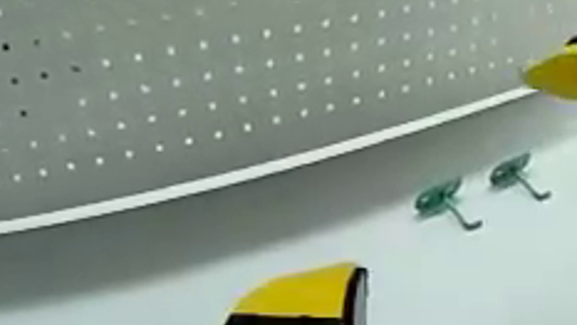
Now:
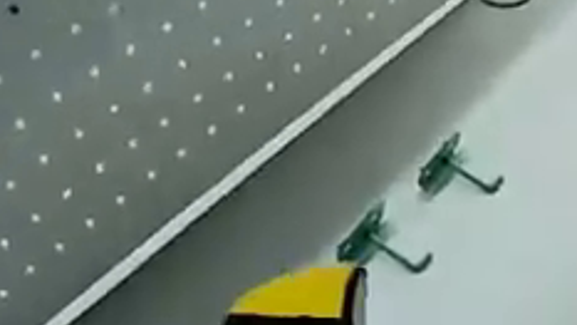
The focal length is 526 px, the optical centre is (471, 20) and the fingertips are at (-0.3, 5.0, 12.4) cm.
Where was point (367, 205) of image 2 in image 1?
[449, 177]
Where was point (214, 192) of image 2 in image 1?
[323, 151]
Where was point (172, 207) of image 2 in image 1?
[283, 150]
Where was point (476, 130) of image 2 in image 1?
[545, 161]
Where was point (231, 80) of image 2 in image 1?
[361, 77]
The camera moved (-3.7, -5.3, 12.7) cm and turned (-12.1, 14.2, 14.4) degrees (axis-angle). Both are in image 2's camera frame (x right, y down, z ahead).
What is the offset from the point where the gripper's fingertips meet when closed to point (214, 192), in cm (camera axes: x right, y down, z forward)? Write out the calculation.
Same point in image 1: (323, 151)
Lens distortion: too large to triangulate
Depth ≈ 30.2 cm
Right of the camera ≈ -16.9 cm
Down from the camera ≈ 11.3 cm
From the fingertips = (right, down, depth) - fingertips = (-16.9, 11.3, 30.2) - (-0.3, 5.0, 12.4) = (-16.6, 6.3, 17.8) cm
Would closing now pinch that exact spot? no
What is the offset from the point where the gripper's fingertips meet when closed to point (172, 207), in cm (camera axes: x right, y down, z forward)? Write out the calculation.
Same point in image 1: (283, 150)
Lens distortion: too large to triangulate
Depth ≈ 27.6 cm
Right of the camera ≈ -18.8 cm
Down from the camera ≈ 11.7 cm
From the fingertips = (right, down, depth) - fingertips = (-18.8, 11.7, 27.6) - (-0.3, 5.0, 12.4) = (-18.5, 6.7, 15.2) cm
Would closing now pinch that exact spot? no
